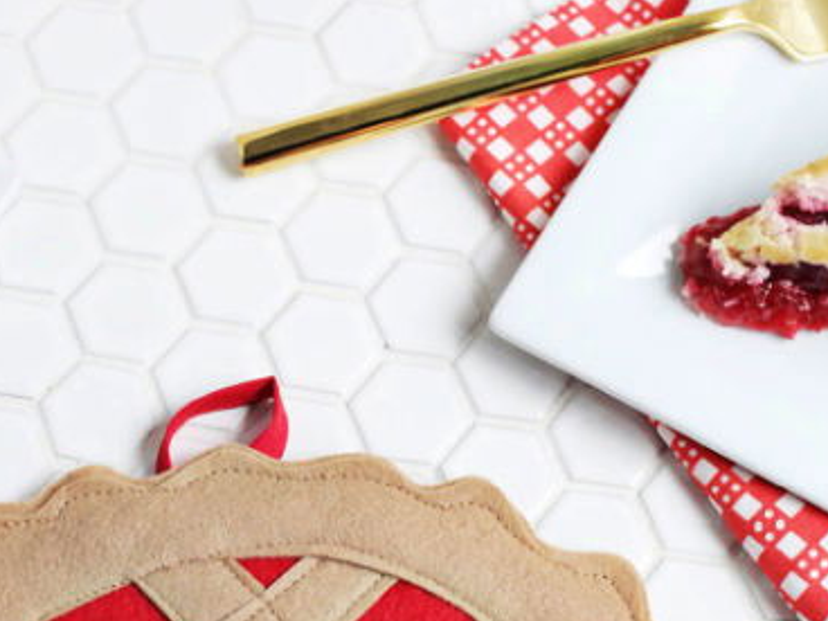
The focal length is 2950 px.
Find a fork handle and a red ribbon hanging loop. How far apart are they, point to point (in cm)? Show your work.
Fork handle: pixel (478, 86), depth ≈ 69.6 cm
Red ribbon hanging loop: pixel (235, 401), depth ≈ 69.6 cm
Offset in the image plane ≈ 9.4 cm
Depth offset = 69.6 - 69.6 = 0.0 cm
Straight-line distance = √(offset in the image plane² + depth offset²) = √(9.4² + 0.0²) = 9.4 cm
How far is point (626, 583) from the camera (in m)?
0.68
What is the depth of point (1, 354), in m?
0.70
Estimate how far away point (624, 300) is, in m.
0.69
